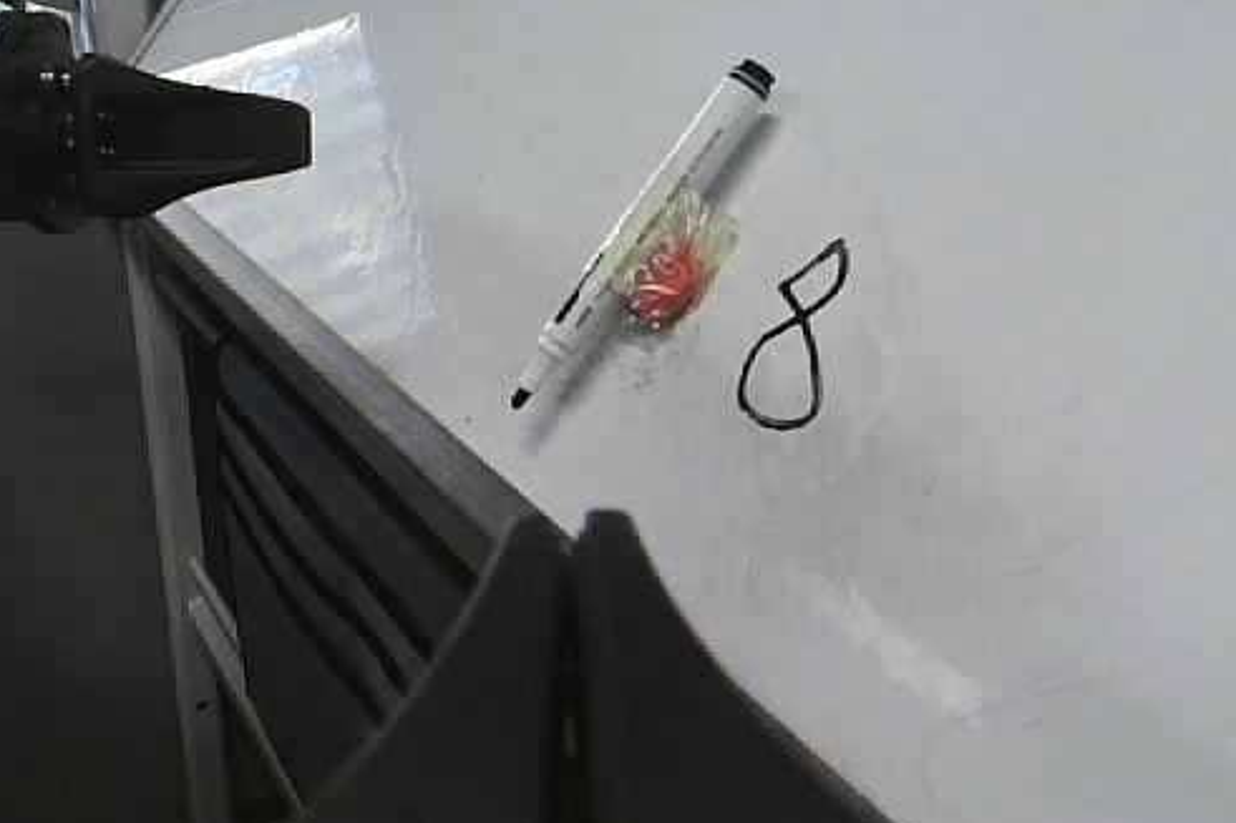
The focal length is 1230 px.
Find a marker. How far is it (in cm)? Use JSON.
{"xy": [706, 144], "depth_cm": 41.5}
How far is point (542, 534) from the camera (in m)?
0.106
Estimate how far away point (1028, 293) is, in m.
0.319
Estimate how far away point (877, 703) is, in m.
0.295
